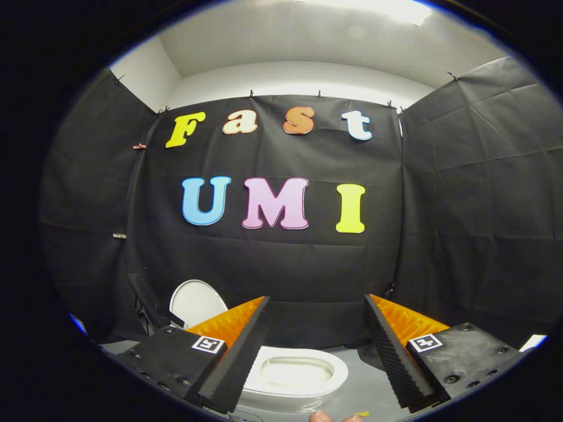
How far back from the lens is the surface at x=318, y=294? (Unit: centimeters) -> Its depth is about 98.8 cm.
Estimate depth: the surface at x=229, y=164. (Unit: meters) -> 1.111 m, roughly.
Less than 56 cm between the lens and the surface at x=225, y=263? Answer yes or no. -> No
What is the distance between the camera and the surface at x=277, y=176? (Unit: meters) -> Looks like 1.075 m.
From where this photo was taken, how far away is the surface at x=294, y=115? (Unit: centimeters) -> The camera is 110.8 cm from the surface at x=294, y=115.
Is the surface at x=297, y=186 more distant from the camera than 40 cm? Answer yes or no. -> Yes
